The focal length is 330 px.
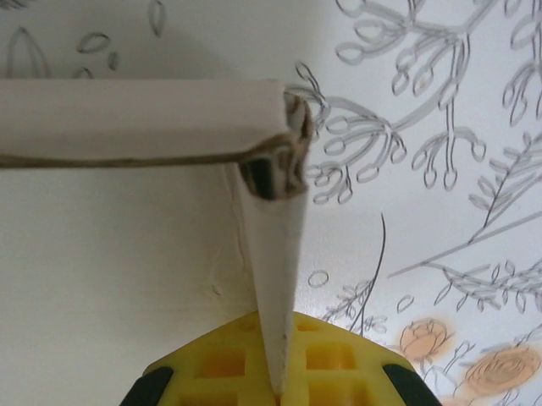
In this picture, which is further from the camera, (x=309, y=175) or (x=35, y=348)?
(x=35, y=348)

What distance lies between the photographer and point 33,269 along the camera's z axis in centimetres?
9.1

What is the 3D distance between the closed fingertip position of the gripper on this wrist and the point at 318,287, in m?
0.017

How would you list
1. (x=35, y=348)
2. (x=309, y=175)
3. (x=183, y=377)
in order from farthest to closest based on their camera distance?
(x=35, y=348) → (x=309, y=175) → (x=183, y=377)

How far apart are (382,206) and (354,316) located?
0.132 feet

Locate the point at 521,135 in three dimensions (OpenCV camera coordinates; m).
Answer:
(0.060, -0.016, 0.079)

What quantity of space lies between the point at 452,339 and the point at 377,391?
74mm

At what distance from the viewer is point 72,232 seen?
8.7 centimetres

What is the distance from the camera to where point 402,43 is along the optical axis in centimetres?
6.9

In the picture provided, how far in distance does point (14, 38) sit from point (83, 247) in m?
0.051

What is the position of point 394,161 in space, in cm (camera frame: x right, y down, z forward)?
(3.0, -1.0, 8.1)

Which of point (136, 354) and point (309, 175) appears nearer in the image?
point (309, 175)

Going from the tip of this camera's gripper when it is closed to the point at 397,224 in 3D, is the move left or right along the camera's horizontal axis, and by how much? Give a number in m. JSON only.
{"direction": "right", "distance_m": 0.033}

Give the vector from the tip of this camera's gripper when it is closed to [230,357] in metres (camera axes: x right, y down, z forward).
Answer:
(-0.010, -0.002, -0.022)

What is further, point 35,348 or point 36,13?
point 35,348

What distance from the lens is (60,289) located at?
9.5 centimetres

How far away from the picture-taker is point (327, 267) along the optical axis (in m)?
0.096

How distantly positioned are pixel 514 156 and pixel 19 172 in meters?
0.121

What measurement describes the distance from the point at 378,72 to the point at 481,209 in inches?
1.89

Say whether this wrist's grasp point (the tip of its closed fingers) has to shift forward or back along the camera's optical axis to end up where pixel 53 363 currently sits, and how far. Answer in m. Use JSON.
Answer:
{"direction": "forward", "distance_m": 0.018}

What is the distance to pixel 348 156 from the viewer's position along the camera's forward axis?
8.0cm

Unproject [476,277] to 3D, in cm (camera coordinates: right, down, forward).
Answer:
(6.2, 2.3, 10.0)

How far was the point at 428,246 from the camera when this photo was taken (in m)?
0.094

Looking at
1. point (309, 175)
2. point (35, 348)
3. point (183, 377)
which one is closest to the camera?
point (183, 377)

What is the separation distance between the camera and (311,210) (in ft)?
0.284

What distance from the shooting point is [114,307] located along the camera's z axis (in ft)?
0.328

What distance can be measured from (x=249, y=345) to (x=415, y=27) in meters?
0.076
